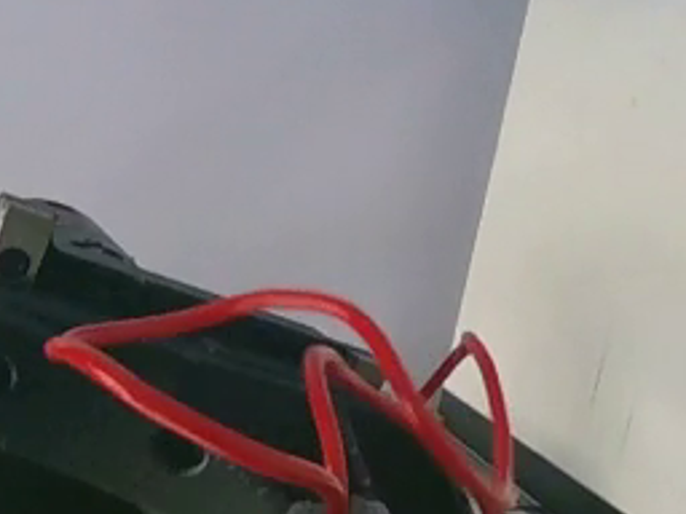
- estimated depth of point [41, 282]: 18 cm.
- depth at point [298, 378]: 20 cm.
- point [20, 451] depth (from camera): 18 cm.
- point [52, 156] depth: 77 cm.
